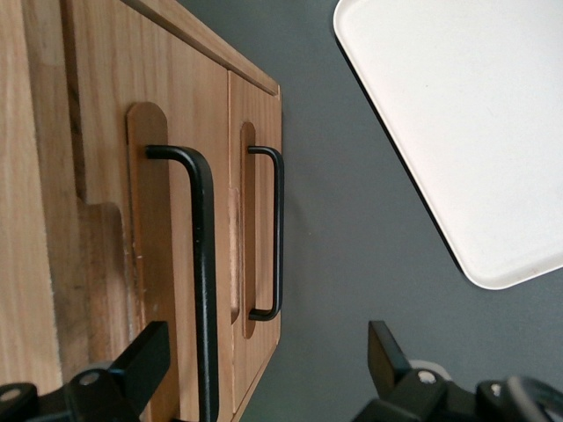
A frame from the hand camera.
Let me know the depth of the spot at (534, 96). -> Estimated at 14 inches.
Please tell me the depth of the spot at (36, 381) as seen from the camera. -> Around 5 inches.
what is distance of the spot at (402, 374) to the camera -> Estimated at 4 inches.
